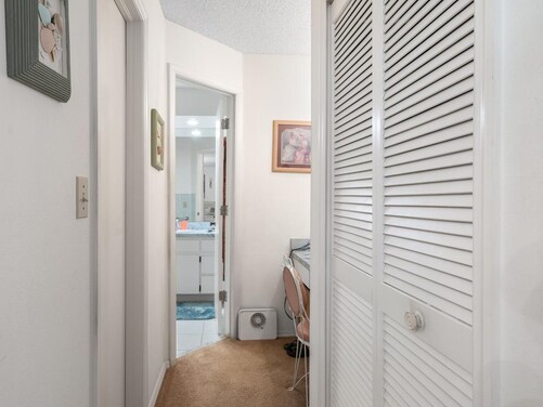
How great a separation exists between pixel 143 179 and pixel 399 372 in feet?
4.40

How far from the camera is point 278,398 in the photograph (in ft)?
6.81

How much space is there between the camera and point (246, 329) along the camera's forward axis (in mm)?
2903

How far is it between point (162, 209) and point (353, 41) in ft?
4.86

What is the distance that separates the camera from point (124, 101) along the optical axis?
160cm

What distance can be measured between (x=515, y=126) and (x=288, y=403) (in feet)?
6.56

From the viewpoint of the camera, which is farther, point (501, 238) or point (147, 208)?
point (147, 208)

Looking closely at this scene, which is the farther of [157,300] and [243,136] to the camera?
[243,136]

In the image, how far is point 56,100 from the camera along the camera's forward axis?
77 centimetres

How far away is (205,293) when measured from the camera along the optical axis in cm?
382

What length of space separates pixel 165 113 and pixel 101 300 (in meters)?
1.57

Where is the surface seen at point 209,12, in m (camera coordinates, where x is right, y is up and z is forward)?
(-0.42, 1.29, 2.27)

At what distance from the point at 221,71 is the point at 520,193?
2577 millimetres

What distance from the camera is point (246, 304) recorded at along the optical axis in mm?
2956

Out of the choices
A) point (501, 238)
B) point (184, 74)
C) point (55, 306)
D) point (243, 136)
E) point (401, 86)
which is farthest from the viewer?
point (243, 136)

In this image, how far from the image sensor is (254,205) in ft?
9.79

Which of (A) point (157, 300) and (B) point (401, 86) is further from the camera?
(A) point (157, 300)

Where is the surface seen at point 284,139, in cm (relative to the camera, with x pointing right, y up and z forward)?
(11, 57, 301)

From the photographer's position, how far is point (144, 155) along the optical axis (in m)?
1.65

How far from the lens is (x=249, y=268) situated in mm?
2961

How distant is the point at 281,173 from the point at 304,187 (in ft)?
0.79

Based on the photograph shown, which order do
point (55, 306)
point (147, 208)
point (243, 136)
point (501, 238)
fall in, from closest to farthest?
1. point (501, 238)
2. point (55, 306)
3. point (147, 208)
4. point (243, 136)

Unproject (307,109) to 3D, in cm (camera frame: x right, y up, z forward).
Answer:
(31, 84, 306)
